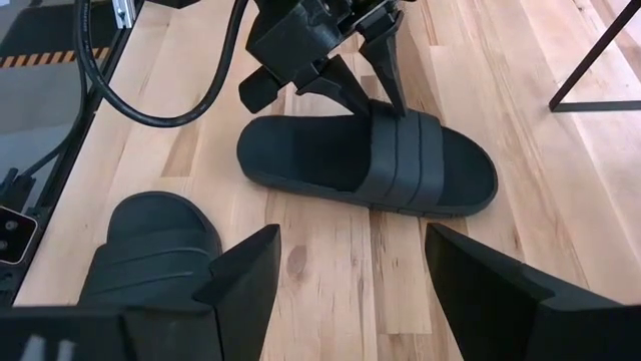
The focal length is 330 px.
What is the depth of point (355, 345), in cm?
25.5
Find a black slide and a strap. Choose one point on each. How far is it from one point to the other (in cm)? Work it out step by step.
Black slide: at (382, 161), depth: about 26.1 cm
Strap: at (402, 185), depth: about 26.8 cm
Gap in the image plane: about 2.6 cm
Depth gap = 26.8 - 26.1 = 0.7 cm
Total distance = sqrt(gap in the image plane^2 + depth gap^2) = sqrt(2.6^2 + 0.7^2) = 2.7 cm
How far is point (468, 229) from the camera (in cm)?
29.4
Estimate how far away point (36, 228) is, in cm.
30.4
